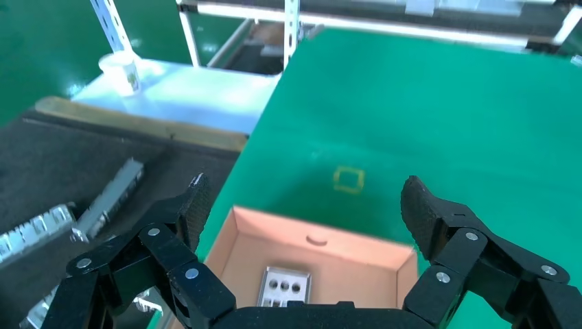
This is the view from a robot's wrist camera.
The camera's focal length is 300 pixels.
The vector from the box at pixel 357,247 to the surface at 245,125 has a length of 387mm.
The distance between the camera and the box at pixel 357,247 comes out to 313mm.
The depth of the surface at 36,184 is 461mm.
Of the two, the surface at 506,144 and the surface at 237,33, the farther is the surface at 237,33.
